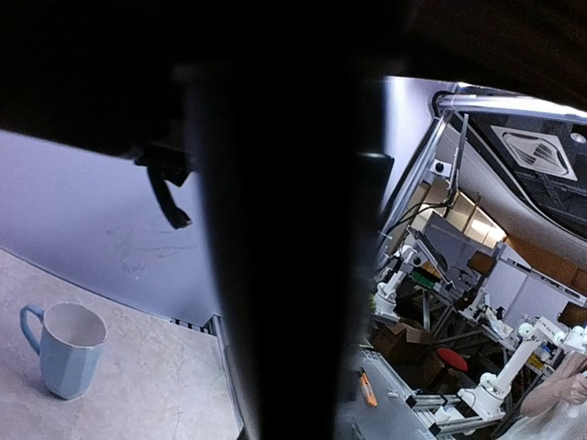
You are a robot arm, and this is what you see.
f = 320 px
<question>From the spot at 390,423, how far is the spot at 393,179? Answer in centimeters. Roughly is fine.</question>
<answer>59 cm</answer>
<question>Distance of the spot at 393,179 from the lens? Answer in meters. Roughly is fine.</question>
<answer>0.79 m</answer>
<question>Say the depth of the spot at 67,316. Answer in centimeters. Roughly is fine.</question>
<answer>32 cm</answer>
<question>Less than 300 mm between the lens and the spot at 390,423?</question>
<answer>no</answer>
